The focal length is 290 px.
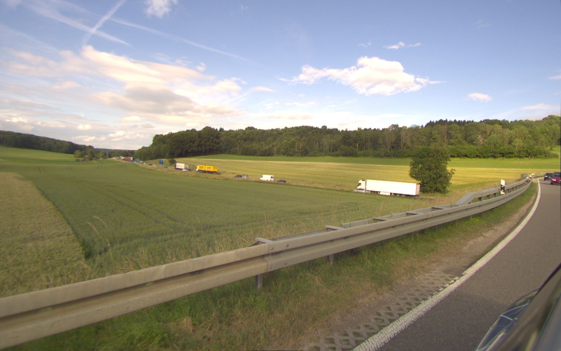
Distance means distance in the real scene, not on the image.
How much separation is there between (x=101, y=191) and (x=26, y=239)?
91.5 ft

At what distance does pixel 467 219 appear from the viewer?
27.5 ft

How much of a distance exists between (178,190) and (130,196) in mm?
15669

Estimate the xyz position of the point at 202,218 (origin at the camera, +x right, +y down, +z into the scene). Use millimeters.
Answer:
(-8115, 4877, 31759)

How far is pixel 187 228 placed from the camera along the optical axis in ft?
86.6

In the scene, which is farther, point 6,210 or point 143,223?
point 6,210

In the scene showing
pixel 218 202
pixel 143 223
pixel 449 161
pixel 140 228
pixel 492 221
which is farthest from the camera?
pixel 449 161

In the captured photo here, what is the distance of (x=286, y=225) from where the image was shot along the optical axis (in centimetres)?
3048

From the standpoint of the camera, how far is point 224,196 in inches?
2202

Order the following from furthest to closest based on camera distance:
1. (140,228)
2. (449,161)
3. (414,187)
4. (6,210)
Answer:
1. (449,161)
2. (414,187)
3. (6,210)
4. (140,228)

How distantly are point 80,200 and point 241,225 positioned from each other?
2328 cm

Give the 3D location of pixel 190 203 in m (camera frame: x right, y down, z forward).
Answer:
(-12.69, 4.43, 42.69)

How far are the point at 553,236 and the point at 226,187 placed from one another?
229 feet

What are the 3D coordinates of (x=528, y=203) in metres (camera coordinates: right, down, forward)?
(12.19, 1.45, 14.05)

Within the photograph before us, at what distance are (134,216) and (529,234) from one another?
31.0 meters

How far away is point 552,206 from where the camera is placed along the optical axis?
13.2m

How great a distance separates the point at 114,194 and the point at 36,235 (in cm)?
2304

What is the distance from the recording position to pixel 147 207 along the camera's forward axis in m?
37.2

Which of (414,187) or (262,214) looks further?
(414,187)

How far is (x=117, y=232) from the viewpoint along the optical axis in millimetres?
23187

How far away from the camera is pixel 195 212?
116 feet

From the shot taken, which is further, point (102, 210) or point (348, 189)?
point (348, 189)

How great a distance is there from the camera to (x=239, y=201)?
1927 inches
